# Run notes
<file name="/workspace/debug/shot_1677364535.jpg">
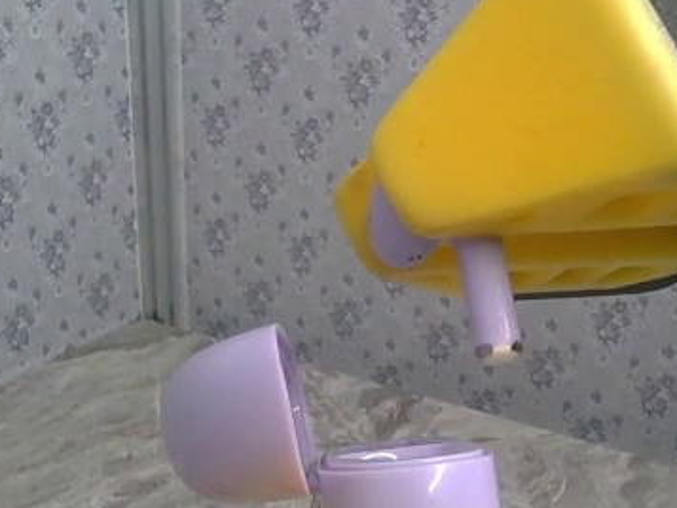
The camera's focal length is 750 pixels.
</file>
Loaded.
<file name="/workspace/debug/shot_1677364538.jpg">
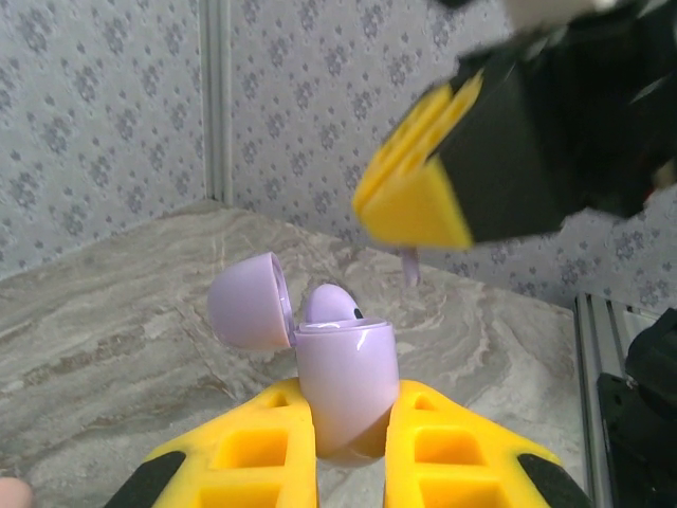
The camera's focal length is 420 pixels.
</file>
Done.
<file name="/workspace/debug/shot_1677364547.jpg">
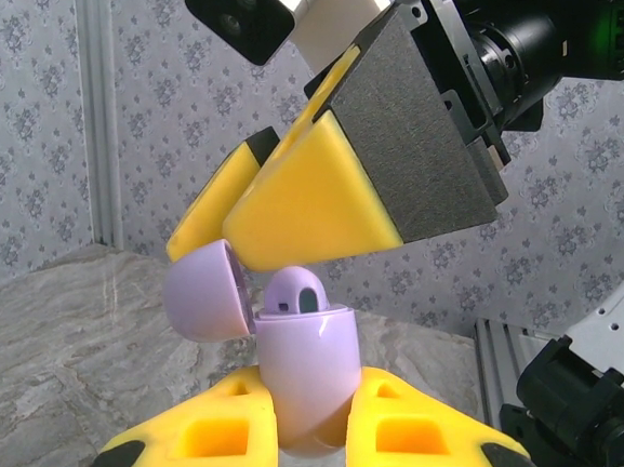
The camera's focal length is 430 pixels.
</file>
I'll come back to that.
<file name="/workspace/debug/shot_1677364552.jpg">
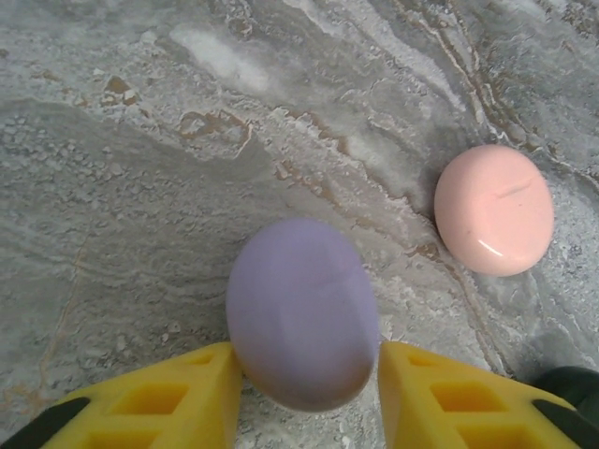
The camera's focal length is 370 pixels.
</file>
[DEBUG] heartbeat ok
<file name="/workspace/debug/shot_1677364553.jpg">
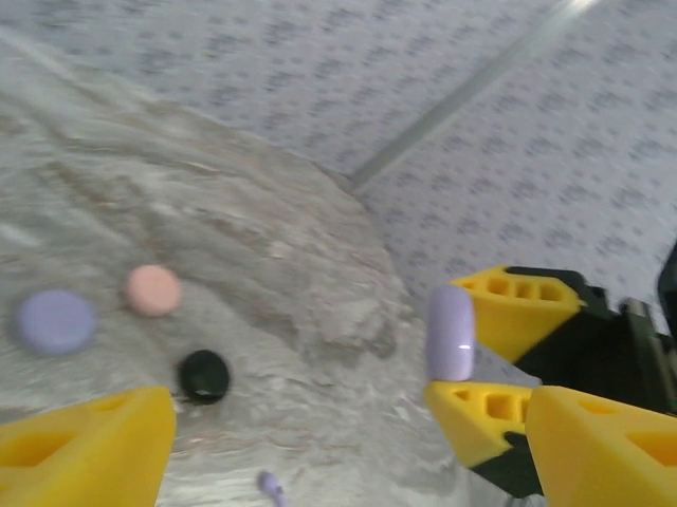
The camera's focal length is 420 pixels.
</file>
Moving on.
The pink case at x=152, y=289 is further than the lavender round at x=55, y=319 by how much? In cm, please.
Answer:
Close to 6.6cm.
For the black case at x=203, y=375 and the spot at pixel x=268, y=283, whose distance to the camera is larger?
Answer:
The spot at pixel x=268, y=283 lies farther out.
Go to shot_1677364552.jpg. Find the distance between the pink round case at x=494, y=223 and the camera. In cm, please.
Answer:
12.7cm from the camera.
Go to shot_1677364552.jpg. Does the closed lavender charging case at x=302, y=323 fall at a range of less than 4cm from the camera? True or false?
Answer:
false
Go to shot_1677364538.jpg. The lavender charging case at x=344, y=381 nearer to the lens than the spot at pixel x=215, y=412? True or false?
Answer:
true
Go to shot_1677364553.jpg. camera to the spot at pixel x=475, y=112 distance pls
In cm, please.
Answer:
That's 89.7cm.
